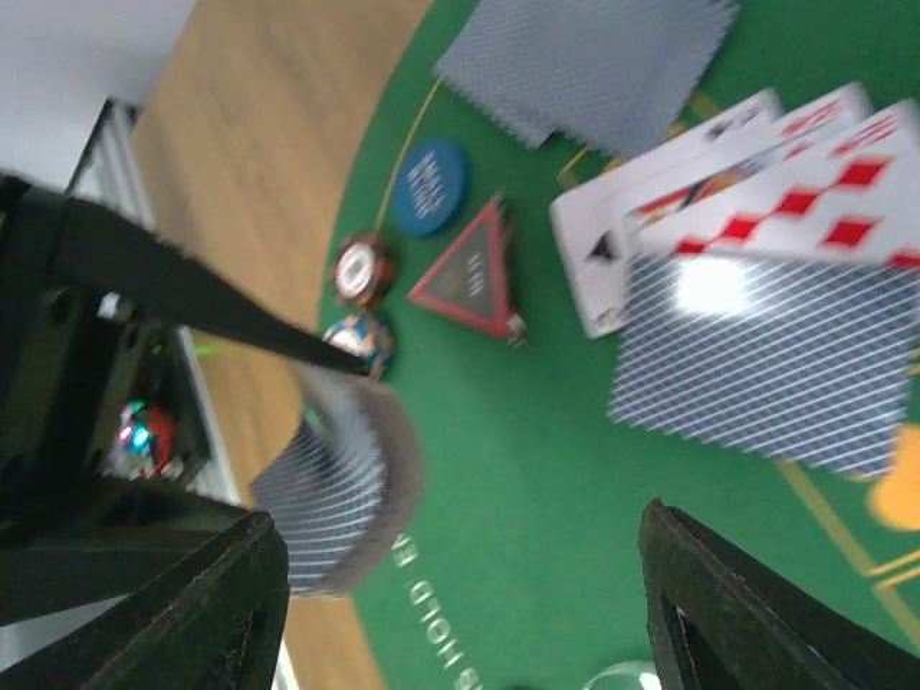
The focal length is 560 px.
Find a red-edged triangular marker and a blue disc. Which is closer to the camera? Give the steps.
Red-edged triangular marker: pixel (467, 275), depth ≈ 25.2 cm
Blue disc: pixel (433, 186), depth ≈ 27.7 cm
Comparison: 25.2 < 27.7
Closer to the camera: red-edged triangular marker
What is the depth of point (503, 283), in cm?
24.0
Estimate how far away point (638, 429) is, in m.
0.209
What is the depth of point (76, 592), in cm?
13.0
